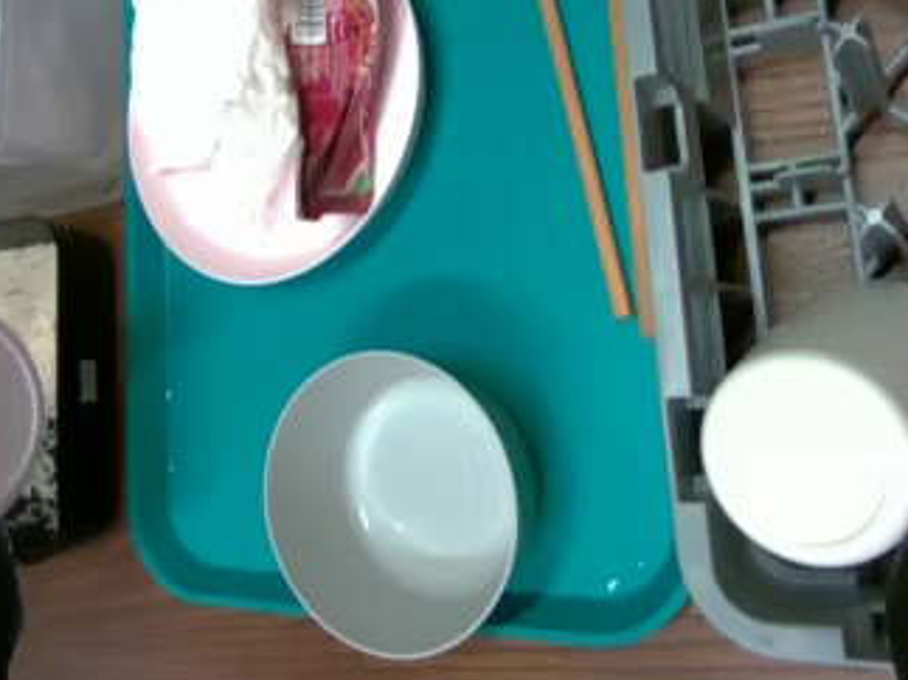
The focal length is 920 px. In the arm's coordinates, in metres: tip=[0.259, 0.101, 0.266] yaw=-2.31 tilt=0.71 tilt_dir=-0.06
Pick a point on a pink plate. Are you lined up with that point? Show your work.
Pink plate: at (243, 251)
Going straight down, the gripper lands at: (747, 424)
Offset right in the picture ~ -0.268 m
Offset up in the picture ~ 0.061 m
Picture right, in the arm's axes = (cos(yaw), sin(yaw)) = (cos(-2.31), sin(-2.31)) = (-0.674, -0.739)
Picture up, in the arm's axes = (-sin(yaw), cos(yaw)) = (0.739, -0.674)
Move = offset right * picture right + offset up * picture up = -0.268 * (-0.674, -0.739) + 0.061 * (0.739, -0.674) = (0.226, 0.157) m
Goal = tip + move = (0.259, 0.101) + (0.226, 0.157) = (0.485, 0.258) m
Distance to move = sqrt(0.226**2 + 0.157**2) = 0.275 m
Lined up (within 0.02 m)? 0.275 >= 0.02, so no
